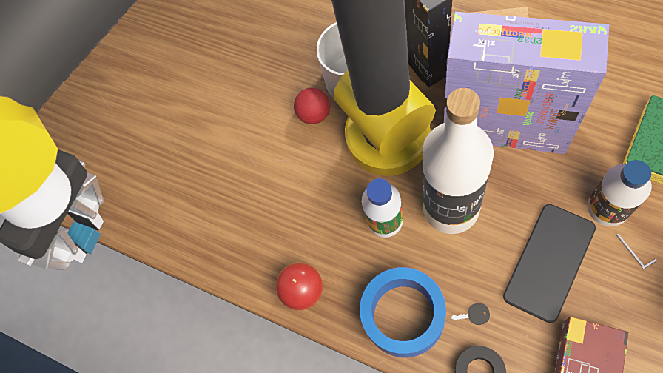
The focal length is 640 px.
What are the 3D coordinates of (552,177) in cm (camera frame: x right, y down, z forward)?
(29.8, -1.2, 86.5)

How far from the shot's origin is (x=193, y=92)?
99.0 cm

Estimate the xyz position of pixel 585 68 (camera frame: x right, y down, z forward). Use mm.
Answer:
(269, -125, 679)

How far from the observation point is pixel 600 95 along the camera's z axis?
0.897 metres

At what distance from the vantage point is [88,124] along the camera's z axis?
0.995 meters

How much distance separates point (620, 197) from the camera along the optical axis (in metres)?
0.750

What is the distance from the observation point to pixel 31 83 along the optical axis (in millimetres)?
372

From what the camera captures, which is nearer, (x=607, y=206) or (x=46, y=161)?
(x=46, y=161)

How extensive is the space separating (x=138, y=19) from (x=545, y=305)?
2.505ft

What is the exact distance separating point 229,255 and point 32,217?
41.4 cm

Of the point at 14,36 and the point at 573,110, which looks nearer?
the point at 14,36

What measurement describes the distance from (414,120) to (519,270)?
236 millimetres

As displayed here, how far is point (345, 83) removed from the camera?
2.626 feet

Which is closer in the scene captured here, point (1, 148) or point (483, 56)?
point (1, 148)

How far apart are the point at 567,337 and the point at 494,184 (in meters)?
0.222

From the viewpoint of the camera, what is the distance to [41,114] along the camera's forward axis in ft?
3.327

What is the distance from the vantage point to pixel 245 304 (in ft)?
2.826
